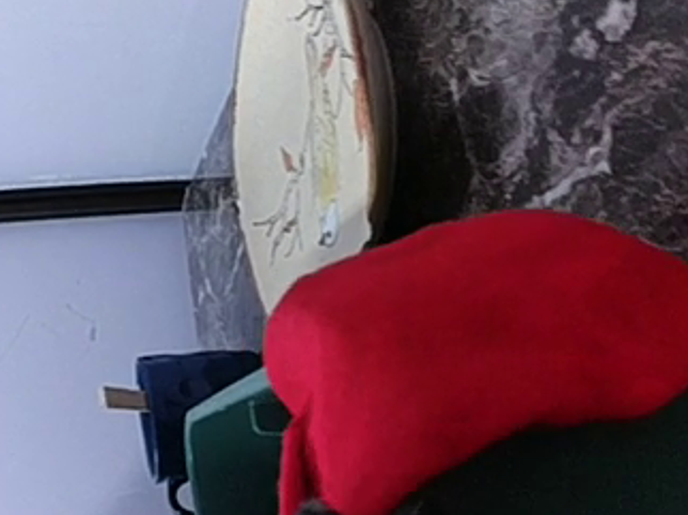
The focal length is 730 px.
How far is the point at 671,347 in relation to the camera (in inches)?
4.56

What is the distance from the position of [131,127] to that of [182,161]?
0.11m

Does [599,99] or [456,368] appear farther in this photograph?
[599,99]

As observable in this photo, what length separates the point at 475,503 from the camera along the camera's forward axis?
0.10 meters

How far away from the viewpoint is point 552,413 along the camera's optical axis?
102 mm

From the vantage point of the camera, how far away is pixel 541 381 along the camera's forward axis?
0.10 meters

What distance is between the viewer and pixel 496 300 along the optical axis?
0.11 meters

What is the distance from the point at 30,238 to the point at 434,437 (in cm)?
78.2

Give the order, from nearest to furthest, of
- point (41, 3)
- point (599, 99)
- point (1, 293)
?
point (599, 99)
point (41, 3)
point (1, 293)

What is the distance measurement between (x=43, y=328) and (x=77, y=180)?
0.17 metres

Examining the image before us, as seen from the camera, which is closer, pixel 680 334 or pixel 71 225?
pixel 680 334

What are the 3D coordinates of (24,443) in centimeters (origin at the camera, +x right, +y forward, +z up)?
(-34.4, 72.0, -19.8)

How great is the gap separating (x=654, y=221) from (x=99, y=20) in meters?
0.44

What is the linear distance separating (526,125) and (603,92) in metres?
0.04

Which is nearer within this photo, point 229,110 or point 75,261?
point 229,110

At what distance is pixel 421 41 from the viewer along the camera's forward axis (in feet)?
0.86

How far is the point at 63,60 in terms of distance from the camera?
1.731 ft

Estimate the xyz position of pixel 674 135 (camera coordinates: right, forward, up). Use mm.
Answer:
(75, 154, 28)

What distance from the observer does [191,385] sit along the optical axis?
0.47 metres

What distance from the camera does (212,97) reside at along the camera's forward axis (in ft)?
2.09

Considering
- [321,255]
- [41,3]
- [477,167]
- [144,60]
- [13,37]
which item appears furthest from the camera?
[144,60]

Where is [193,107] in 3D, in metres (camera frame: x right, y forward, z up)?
(-0.138, 0.651, 0.136)

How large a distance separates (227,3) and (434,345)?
44.2cm
